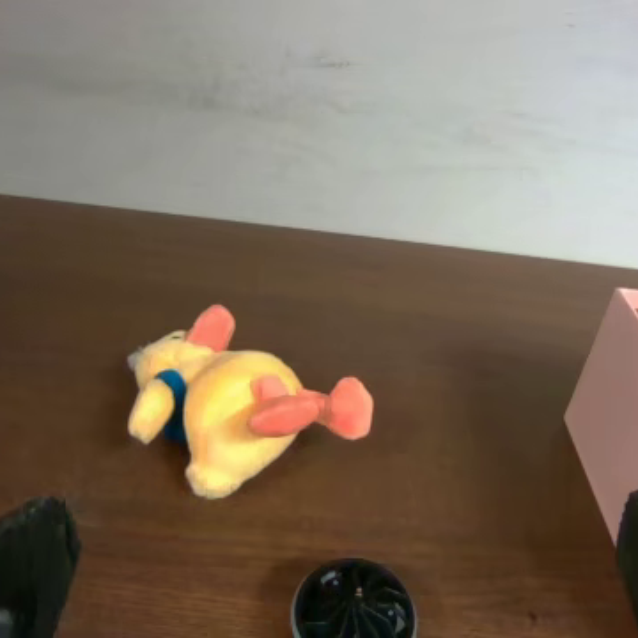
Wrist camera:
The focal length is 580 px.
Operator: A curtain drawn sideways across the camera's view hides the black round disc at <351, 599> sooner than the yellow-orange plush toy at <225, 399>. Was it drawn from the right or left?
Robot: Right.
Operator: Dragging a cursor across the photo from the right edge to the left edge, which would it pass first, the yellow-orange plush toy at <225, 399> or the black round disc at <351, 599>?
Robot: The black round disc.
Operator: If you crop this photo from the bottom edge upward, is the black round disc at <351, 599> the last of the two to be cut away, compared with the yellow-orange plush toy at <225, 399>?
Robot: No.
